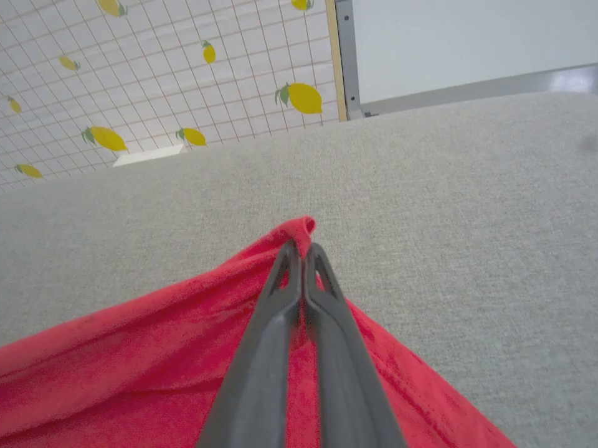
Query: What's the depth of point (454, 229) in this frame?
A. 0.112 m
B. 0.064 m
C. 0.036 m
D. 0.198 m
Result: D
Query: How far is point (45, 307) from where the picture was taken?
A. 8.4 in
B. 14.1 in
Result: A
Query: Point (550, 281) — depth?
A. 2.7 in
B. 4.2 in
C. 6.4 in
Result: C
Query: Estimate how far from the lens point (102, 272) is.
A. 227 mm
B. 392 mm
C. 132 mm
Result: A
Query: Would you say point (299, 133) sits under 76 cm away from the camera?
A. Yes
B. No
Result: A
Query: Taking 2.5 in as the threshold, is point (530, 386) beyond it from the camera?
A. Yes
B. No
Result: A
